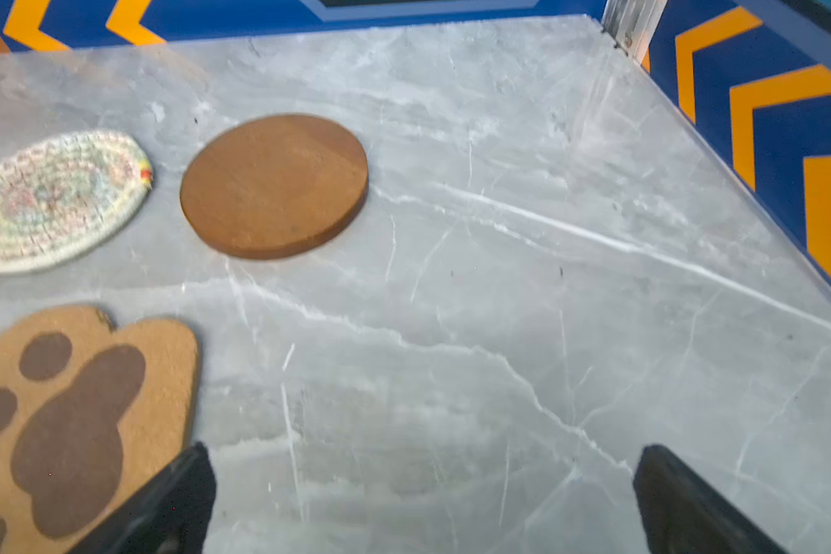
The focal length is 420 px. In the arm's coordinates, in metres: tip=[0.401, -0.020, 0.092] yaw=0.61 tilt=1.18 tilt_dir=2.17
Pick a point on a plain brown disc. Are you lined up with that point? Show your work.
Plain brown disc: pixel (273, 187)
Where the gripper would land if it went straight down: (423, 524)
Gap right in the picture ≈ -0.088 m
Gap up in the picture ≈ 0.157 m
Picture right, in the arm's axes = (cos(yaw), sin(yaw)) = (cos(0.61), sin(0.61)) = (0.820, 0.573)
Picture up, in the arm's axes = (-sin(yaw), cos(yaw)) = (-0.573, 0.820)
Move = gap right × picture right + gap up × picture up = -0.088 × (0.820, 0.573) + 0.157 × (-0.573, 0.820) = (-0.162, 0.078) m
New position = tip + move = (0.401, -0.020) + (-0.162, 0.078) = (0.239, 0.058) m
Distance to move = √((-0.162)² + 0.078²) = 0.180 m
Lined up (within 0.02 m)? 0.180 ≥ 0.02, so no
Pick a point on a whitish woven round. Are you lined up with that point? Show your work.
Whitish woven round: pixel (50, 200)
Where the gripper would land if it went straight down: (423, 524)
Gap right in the picture ≈ -0.220 m
Gap up in the picture ≈ 0.153 m
Picture right, in the arm's axes = (cos(yaw), sin(yaw)) = (cos(0.61), sin(0.61)) = (0.820, 0.573)
Picture up, in the arm's axes = (-sin(yaw), cos(yaw)) = (-0.573, 0.820)
Move = gap right × picture right + gap up × picture up = -0.220 × (0.820, 0.573) + 0.153 × (-0.573, 0.820) = (-0.268, -0.001) m
New position = tip + move = (0.401, -0.020) + (-0.268, -0.001) = (0.133, -0.021) m
Distance to move = √((-0.268)² + (-0.001)²) = 0.268 m
Lined up (within 0.02 m)? 0.268 ≥ 0.02, so no
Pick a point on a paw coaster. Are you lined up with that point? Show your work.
Paw coaster: pixel (8, 453)
Where the gripper would land if it went straight down: (423, 524)
Gap right in the picture ≈ -0.161 m
Gap up in the picture ≈ 0.022 m
Picture right, in the arm's axes = (cos(yaw), sin(yaw)) = (cos(0.61), sin(0.61)) = (0.820, 0.573)
Picture up, in the arm's axes = (-sin(yaw), cos(yaw)) = (-0.573, 0.820)
Move = gap right × picture right + gap up × picture up = -0.161 × (0.820, 0.573) + 0.022 × (-0.573, 0.820) = (-0.145, -0.074) m
New position = tip + move = (0.401, -0.020) + (-0.145, -0.074) = (0.256, -0.094) m
Distance to move = √((-0.145)² + (-0.074)²) = 0.163 m
Lined up (within 0.02 m)? 0.163 ≥ 0.02, so no
